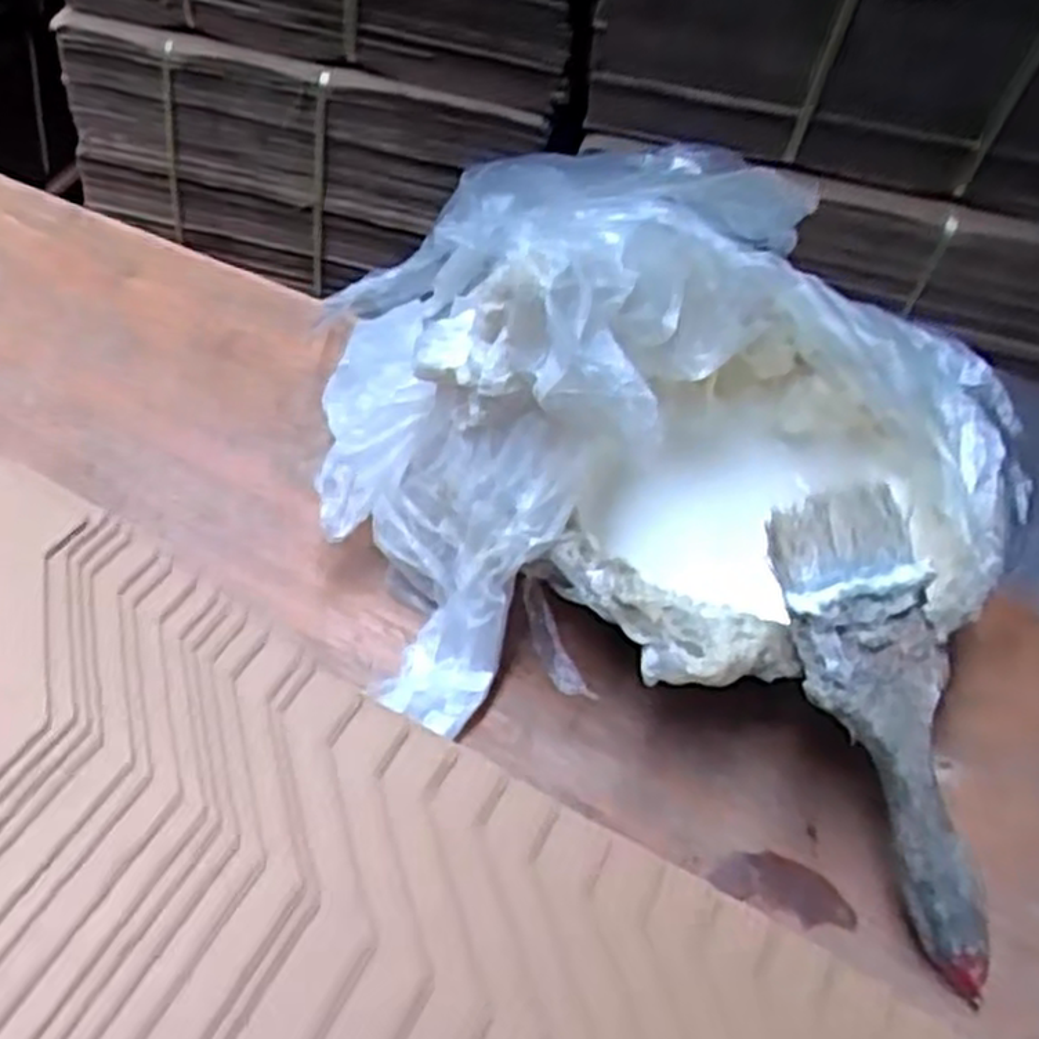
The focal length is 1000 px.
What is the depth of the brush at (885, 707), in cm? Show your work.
Edge pixels: (832, 489), (976, 1005)
True span across the view ≈ 18.2 cm
Span in pixels = √((976 − 832)² + (1005 − 489)²) = 536 px
Depth = focal length × true span / span in pixels = 1000 × 18.2 / 536 = 34.0 cm
